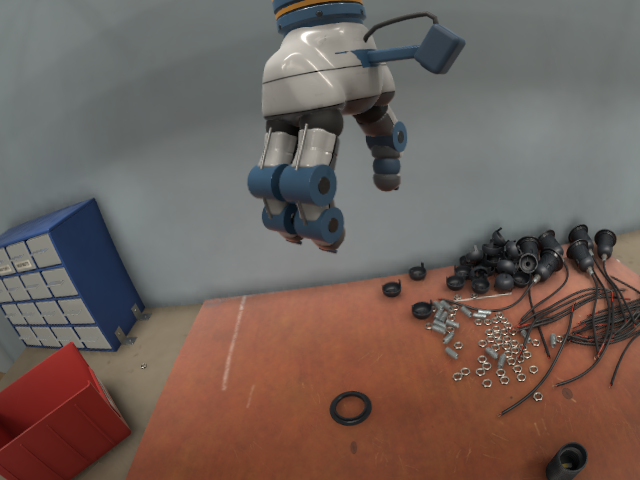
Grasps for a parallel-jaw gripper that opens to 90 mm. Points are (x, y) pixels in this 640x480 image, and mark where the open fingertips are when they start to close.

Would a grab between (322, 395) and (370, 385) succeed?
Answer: No

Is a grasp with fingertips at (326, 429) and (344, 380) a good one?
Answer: No

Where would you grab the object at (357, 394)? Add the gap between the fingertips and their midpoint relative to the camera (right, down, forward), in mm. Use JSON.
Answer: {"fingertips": [[325, 412], [375, 401]], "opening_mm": 69, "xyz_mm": [40, 223, 400]}

